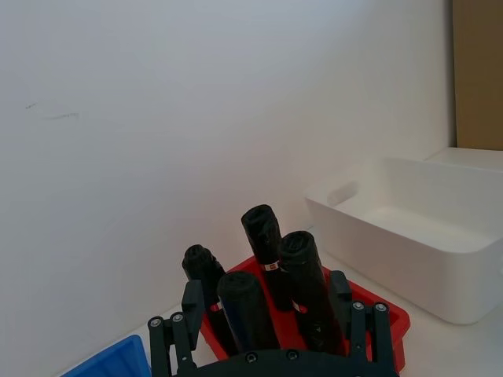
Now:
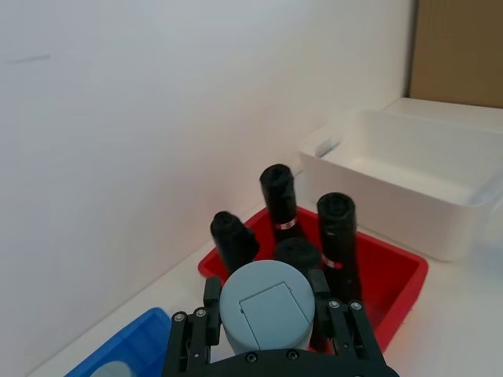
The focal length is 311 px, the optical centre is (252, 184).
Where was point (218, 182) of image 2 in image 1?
[225, 225]
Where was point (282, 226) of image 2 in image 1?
[266, 267]
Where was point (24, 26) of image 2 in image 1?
[58, 92]
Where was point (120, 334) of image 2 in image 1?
[97, 357]
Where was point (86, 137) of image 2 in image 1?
[98, 177]
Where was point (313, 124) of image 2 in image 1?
[334, 173]
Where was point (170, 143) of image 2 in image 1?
[176, 185]
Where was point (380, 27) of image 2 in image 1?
[408, 78]
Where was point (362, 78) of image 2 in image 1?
[392, 128]
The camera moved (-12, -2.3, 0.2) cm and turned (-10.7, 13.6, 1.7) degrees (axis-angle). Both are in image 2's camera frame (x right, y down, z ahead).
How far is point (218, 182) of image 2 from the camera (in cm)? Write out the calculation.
Same point in image 1: (225, 225)
Lens distortion: small
With the camera's turn undone = (225, 225) rotated by (10.7, -13.6, -1.7) degrees = (148, 169)
Disparity in x = 148 − 218 = -70 px
Pixels from centre = 148 − 252 = -104 px
Depth = (focal length × move right − pixels from centre × move ahead) ÷ disparity = (311 × (-12) − (-104) × 0.2) ÷ (-70) = (-3732 − (-20.8)) ÷ (-70) = -3711.2 ÷ (-70) = 53.0 cm
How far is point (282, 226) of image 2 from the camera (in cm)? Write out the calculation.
Same point in image 1: (266, 267)
Lens distortion: small
With the camera's turn undone = (266, 267) rotated by (10.7, -13.6, -1.7) degrees = (194, 208)
Disparity in x = 194 − 282 = -88 px
Pixels from centre = 194 − 252 = -58 px
Depth = (focal length × move right − pixels from centre × move ahead) ÷ disparity = (311 × (-12) − (-58) × 0.2) ÷ (-88) = (-3732 − (-11.6)) ÷ (-88) = -3720.4 ÷ (-88) = 42.3 cm
